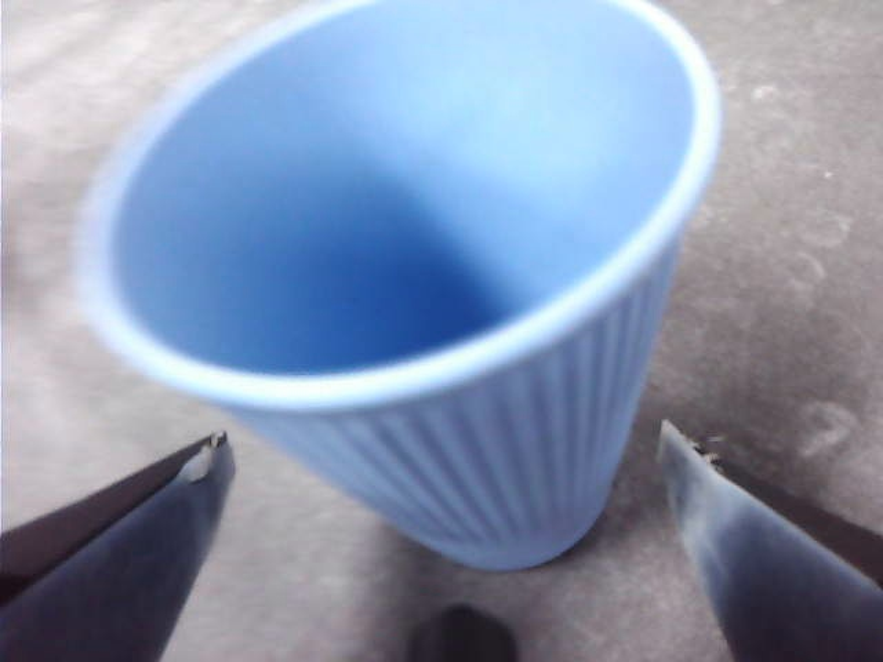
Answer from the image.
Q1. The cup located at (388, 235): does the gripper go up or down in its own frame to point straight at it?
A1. up

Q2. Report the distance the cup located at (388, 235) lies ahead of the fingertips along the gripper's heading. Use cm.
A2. 1.8

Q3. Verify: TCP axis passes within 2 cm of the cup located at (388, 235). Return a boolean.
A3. False

